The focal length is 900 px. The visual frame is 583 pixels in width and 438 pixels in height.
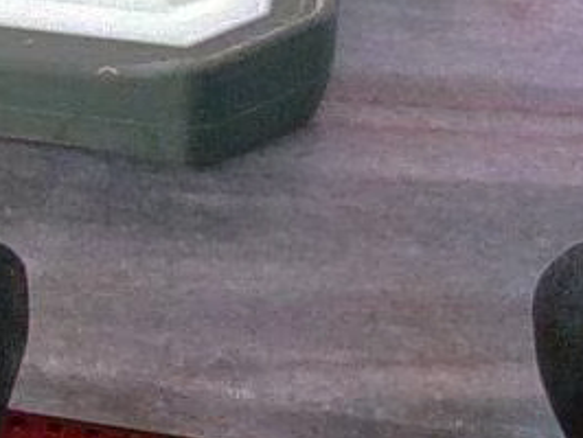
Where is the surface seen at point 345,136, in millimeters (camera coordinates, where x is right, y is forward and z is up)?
(10, 172, 15)

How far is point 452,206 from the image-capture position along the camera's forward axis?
6.35 inches

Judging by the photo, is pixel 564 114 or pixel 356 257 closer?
pixel 356 257

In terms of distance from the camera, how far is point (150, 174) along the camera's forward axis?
159 millimetres

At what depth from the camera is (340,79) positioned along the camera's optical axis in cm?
18.3

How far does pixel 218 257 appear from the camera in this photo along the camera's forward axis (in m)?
0.148

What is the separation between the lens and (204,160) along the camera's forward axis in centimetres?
15.9

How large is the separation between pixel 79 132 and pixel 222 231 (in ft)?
0.101

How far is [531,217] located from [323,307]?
4.4 centimetres

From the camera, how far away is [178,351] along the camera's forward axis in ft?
0.446

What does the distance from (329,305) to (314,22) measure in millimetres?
51

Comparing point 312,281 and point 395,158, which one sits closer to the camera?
point 312,281

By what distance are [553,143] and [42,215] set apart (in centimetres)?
9.7

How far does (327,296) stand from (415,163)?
0.120 ft

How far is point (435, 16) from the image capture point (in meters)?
0.202

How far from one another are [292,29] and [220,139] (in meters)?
0.023

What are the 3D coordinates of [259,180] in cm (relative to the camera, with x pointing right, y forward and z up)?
(-0.6, 16.1, 0.7)

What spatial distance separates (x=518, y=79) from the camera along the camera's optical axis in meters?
0.188

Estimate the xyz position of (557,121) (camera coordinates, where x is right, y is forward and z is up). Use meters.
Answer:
(0.052, 0.181, 0.019)

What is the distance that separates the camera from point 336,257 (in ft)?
0.495

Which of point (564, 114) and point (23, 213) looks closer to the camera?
point (23, 213)
